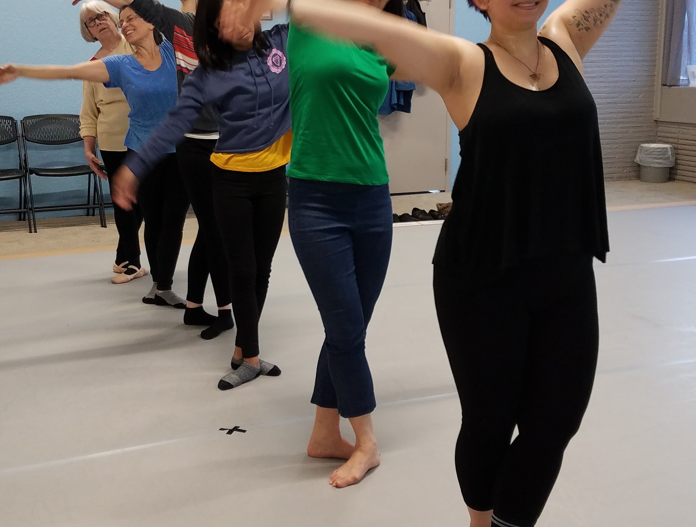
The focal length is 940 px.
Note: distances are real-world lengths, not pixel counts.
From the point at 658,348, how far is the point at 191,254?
2.03 m

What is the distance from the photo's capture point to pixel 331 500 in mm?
2626

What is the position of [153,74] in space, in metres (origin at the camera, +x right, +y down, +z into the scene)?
(-0.89, -0.87, 4.24)

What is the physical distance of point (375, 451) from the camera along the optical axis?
2.80 meters

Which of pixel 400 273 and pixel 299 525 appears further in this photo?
pixel 400 273

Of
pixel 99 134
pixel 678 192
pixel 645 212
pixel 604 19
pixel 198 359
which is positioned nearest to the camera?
pixel 604 19

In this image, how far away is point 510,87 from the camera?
1.77 m

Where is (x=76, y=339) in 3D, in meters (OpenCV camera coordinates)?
(-1.19, 0.33, 4.09)

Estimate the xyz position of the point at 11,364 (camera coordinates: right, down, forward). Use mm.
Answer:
(-1363, 407, 3767)

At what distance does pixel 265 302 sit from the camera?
469 cm

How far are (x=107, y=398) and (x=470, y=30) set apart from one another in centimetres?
622

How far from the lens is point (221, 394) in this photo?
344 centimetres

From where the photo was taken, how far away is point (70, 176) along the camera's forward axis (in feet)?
23.7

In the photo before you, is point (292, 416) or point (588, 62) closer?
point (292, 416)

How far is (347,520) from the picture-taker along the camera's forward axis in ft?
8.24

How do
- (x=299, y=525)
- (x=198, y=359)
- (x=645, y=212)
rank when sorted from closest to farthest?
(x=299, y=525) < (x=198, y=359) < (x=645, y=212)

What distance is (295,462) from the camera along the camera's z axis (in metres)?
2.86

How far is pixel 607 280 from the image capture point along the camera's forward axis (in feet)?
16.4

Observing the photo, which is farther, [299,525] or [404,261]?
[404,261]

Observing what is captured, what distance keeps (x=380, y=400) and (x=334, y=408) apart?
1.83 ft

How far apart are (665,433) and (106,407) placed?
6.19 feet

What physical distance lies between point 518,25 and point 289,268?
369 cm

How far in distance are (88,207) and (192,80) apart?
13.9ft
